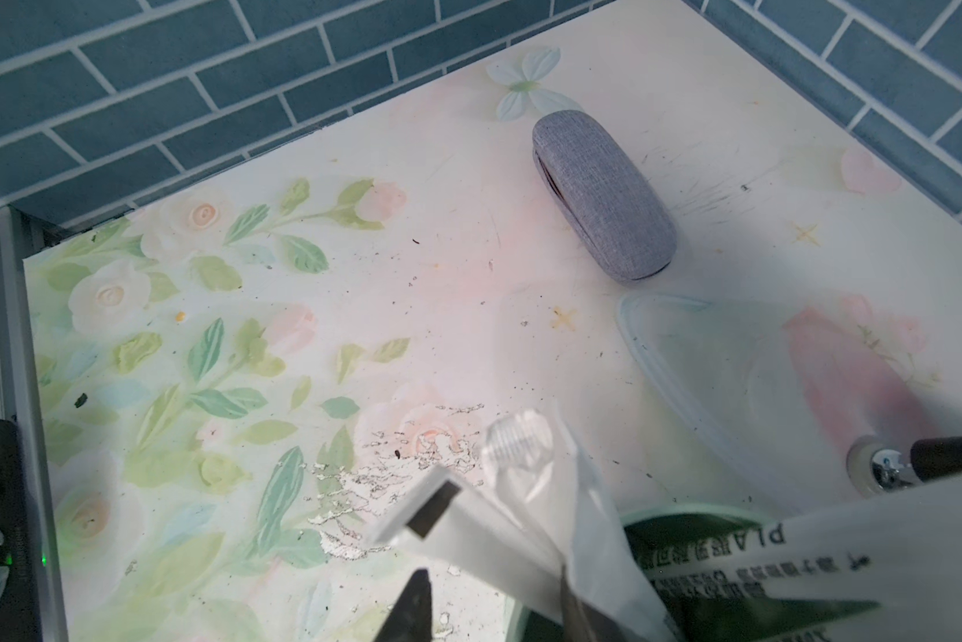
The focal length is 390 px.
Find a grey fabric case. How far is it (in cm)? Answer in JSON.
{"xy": [606, 198], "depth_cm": 30.0}
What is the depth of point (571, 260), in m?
0.324
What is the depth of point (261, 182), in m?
0.360
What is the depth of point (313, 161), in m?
0.368
